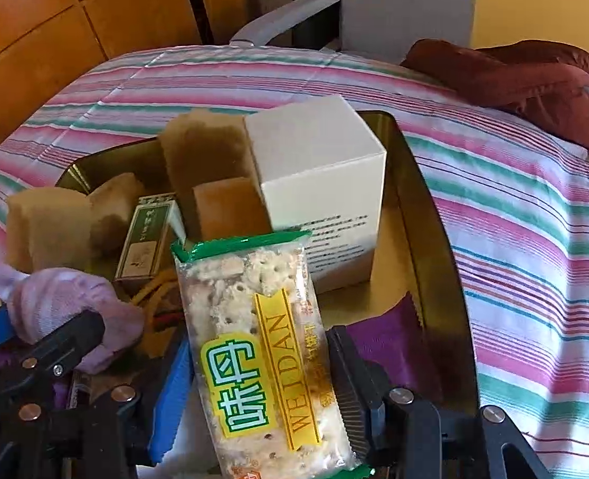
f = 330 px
- Compare the depth of point x=188, y=298 and point x=499, y=191. Which is farther?
- Point x=499, y=191.
- Compare the depth of point x=244, y=42 and point x=428, y=360. Which is farther?
- Point x=244, y=42.
- Compare the depth of point x=520, y=354 and point x=21, y=106. Which is farther?
- Point x=21, y=106.
- i need the depth for point x=55, y=77
(Unit: millimetres)
- Approx. 580 mm.
- Please compute the straight-line distance between point x=428, y=360 and point x=499, y=191. (Unit: millimetres)
- Approx. 166 mm.
- What distance is there between point x=520, y=354 and point x=55, y=77 (millimetres)?
- Approx. 974 mm.
